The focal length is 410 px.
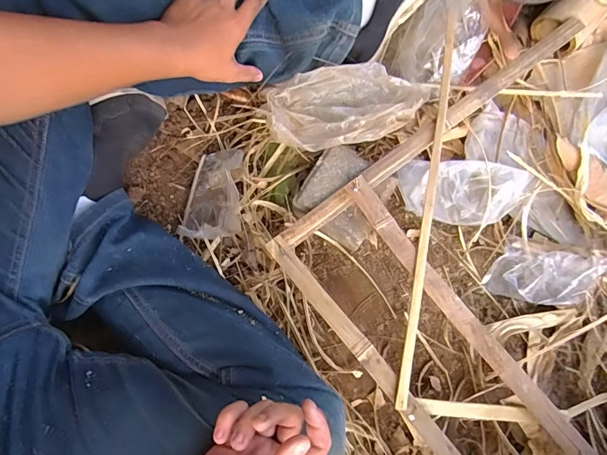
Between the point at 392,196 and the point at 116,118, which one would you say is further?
the point at 392,196

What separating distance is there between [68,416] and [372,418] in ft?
1.06

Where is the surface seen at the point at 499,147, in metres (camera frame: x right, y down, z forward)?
(0.271, -0.110, 0.567)

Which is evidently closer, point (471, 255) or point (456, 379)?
point (456, 379)

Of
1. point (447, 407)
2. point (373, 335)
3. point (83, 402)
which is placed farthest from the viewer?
point (373, 335)

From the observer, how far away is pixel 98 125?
19.04 inches

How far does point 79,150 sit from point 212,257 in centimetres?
20.0

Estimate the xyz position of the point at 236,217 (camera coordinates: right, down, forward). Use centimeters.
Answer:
(-9.0, -1.3, 54.9)

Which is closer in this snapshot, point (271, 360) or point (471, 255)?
point (271, 360)

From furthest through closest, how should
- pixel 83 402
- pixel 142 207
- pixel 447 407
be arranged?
pixel 142 207 → pixel 447 407 → pixel 83 402

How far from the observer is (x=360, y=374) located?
1.649ft

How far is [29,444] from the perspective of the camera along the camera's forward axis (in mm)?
350

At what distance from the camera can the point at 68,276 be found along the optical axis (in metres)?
0.47

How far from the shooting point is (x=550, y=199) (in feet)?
1.86

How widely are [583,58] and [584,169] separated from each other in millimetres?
204

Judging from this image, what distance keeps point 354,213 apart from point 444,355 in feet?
0.68

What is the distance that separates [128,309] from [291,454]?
24.8 cm

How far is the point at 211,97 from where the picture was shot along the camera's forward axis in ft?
1.95

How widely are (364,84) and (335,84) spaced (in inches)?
1.53

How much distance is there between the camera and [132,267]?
47.5 centimetres

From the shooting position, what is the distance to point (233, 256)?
0.54 m

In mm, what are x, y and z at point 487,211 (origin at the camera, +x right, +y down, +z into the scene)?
(233, -21, 519)

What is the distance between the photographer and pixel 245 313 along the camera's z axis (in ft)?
1.58
